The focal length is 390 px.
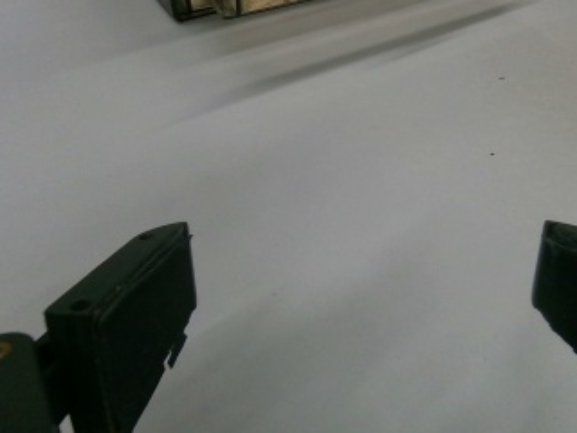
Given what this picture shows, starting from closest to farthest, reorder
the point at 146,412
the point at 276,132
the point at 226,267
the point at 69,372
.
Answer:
the point at 69,372 → the point at 146,412 → the point at 226,267 → the point at 276,132

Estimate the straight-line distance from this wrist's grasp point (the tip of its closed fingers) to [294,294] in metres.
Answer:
0.035

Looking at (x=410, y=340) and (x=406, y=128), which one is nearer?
(x=410, y=340)

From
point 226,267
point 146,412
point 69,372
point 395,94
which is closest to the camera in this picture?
point 69,372

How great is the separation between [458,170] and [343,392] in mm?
111

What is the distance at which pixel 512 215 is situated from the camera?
15.9cm

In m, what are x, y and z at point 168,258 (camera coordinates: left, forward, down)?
(0.024, 0.082, 0.009)

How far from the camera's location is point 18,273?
0.137 meters

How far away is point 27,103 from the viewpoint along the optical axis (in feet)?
0.608

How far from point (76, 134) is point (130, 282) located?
0.131m

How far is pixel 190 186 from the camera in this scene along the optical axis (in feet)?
0.529

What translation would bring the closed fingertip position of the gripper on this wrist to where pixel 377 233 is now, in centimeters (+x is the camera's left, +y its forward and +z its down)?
(-1.6, 3.9, -0.1)

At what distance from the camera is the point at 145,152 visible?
0.171 meters

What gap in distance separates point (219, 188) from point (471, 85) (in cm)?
15.2

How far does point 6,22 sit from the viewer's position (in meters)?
0.221

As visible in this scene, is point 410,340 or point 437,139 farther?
point 437,139

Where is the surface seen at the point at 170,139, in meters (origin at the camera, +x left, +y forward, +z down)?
(0.051, 0.176, -0.034)

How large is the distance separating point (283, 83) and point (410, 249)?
11.0 centimetres

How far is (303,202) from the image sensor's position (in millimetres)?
159

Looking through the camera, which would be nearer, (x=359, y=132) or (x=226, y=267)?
(x=226, y=267)

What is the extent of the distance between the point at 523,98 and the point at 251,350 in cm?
19.7

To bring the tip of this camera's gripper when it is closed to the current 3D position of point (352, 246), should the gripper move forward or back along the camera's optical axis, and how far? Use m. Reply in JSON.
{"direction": "forward", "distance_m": 0.036}

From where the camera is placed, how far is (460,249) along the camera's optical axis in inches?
5.85

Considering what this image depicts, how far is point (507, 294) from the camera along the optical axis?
0.138 meters

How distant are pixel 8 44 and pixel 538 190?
0.269m

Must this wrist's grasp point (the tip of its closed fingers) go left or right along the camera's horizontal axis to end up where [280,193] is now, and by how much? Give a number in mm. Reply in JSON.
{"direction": "left", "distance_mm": 22}

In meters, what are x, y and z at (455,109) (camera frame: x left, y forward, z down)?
(-0.087, 0.198, -0.056)
